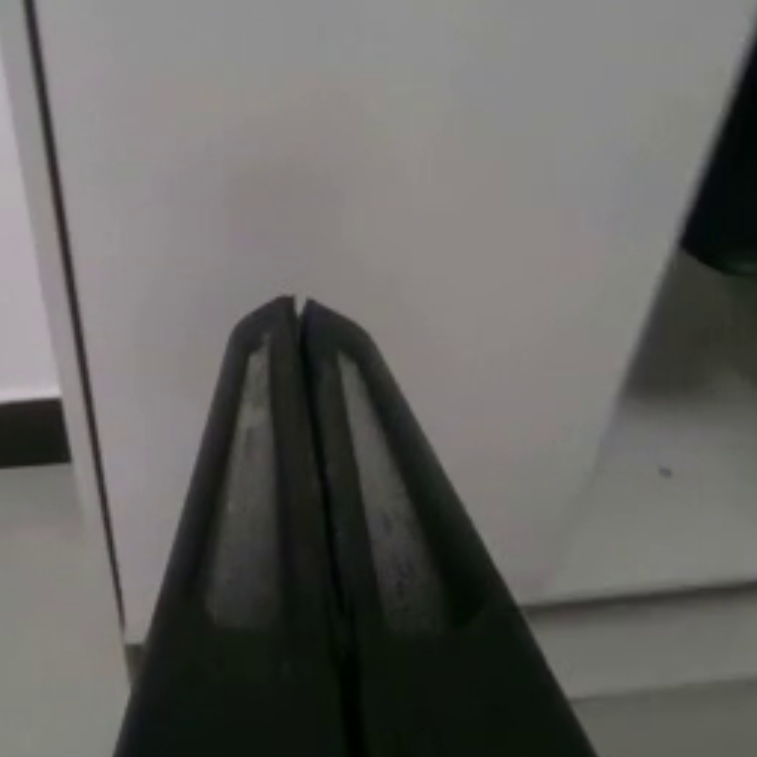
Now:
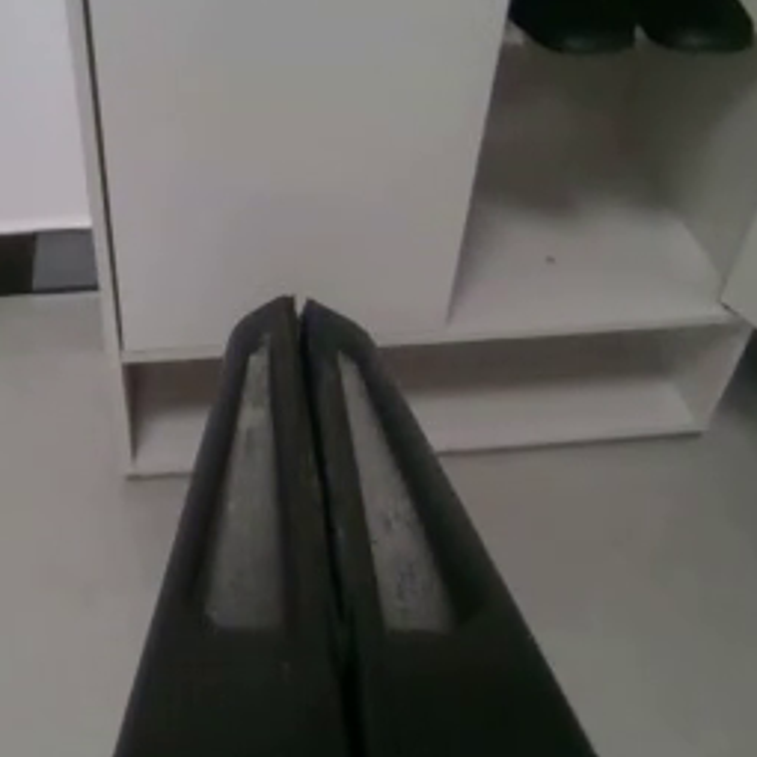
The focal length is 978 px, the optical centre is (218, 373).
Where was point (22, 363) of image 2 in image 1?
out of view
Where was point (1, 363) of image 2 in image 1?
out of view
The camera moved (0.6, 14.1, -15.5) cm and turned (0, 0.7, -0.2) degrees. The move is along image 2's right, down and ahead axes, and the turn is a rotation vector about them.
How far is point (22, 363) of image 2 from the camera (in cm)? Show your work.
Same point in image 1: out of view, so can't triangulate
Depth ≈ 80.2 cm
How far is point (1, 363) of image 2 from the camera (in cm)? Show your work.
Same point in image 1: out of view, so can't triangulate
Depth ≈ 80.3 cm
